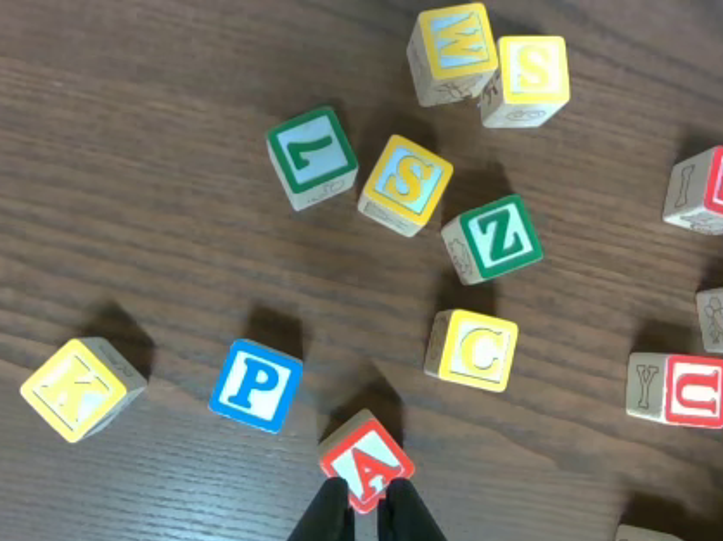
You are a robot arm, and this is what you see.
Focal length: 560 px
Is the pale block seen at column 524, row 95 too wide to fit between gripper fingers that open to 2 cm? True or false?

true

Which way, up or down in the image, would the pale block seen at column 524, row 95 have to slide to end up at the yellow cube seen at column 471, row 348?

down

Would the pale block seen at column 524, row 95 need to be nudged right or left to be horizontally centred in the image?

left

